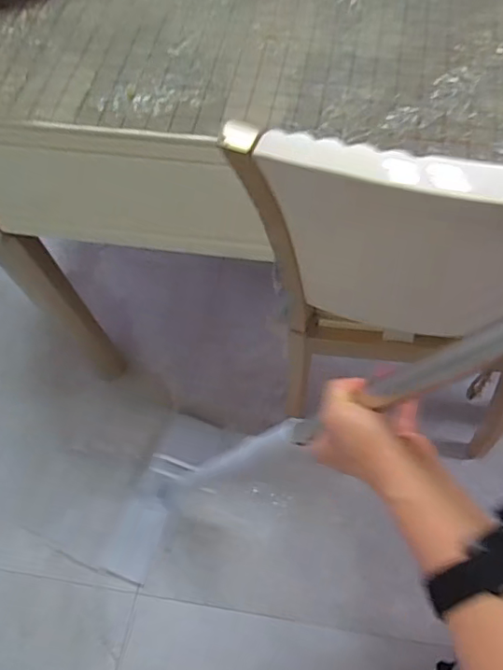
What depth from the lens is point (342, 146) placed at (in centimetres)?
36.7

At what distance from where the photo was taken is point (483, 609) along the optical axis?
28.5 centimetres

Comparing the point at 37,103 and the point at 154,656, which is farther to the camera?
the point at 154,656

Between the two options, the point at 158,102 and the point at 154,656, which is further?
the point at 154,656

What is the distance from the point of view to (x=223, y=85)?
2.073ft

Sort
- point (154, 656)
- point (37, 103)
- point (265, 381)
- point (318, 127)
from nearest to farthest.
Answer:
1. point (318, 127)
2. point (37, 103)
3. point (154, 656)
4. point (265, 381)

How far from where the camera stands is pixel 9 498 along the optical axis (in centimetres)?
122.7

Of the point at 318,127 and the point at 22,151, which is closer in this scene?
the point at 318,127

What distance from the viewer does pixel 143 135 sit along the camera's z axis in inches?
24.04

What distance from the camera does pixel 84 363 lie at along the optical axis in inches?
54.91

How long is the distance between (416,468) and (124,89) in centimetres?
53.2

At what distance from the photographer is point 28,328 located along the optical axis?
64.91 inches

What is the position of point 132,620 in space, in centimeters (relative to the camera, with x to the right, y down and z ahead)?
(-23.8, 57.8, 108.3)

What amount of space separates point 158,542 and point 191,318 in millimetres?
547

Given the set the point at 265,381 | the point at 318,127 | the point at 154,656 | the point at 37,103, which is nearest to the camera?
the point at 318,127

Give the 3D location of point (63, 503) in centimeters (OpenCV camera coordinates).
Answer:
(-40.4, 37.2, 120.3)

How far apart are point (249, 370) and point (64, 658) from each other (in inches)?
27.98

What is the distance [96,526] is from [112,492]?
0.08 m

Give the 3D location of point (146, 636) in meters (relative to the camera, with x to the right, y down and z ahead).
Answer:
(-0.205, 0.602, 1.062)

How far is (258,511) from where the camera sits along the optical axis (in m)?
1.15

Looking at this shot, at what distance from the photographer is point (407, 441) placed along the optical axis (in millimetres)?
362

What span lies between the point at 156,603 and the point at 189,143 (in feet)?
2.96

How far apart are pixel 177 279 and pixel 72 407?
1.322 ft
